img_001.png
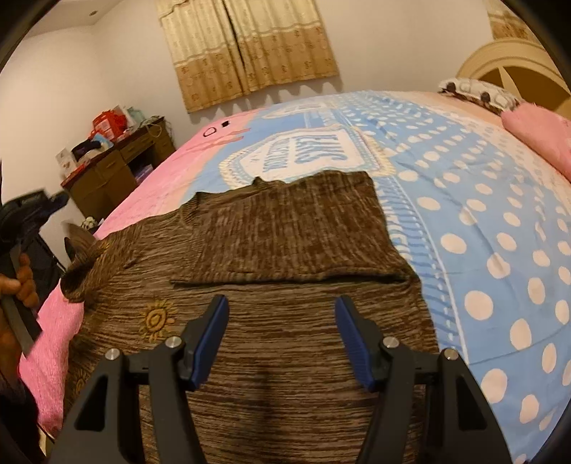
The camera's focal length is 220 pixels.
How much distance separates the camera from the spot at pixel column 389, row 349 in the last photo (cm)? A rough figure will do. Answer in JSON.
{"value_cm": 7}
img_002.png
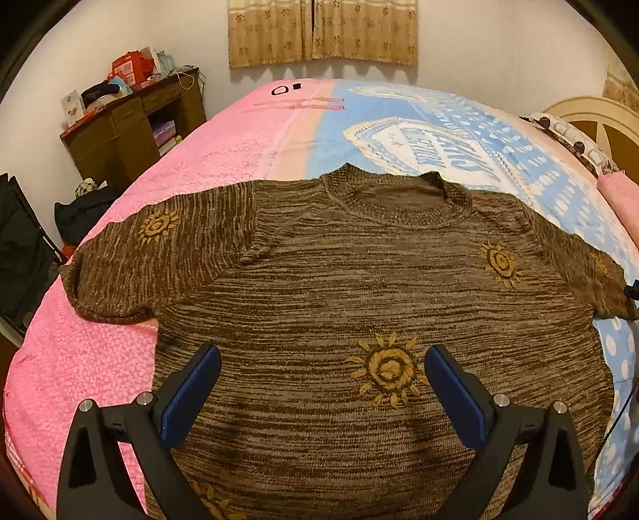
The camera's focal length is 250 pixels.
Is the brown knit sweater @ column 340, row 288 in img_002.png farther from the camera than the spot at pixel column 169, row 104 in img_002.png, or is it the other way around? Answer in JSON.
{"value": "spot at pixel column 169, row 104 in img_002.png"}
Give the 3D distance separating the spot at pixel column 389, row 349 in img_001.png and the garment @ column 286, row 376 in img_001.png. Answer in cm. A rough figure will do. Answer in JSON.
{"value_cm": 9}
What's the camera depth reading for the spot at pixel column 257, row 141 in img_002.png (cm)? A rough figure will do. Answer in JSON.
{"value_cm": 34}
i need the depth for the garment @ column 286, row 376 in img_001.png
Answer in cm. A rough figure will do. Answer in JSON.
{"value_cm": 13}
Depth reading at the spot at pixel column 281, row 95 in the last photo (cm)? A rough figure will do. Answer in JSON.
{"value_cm": 63}
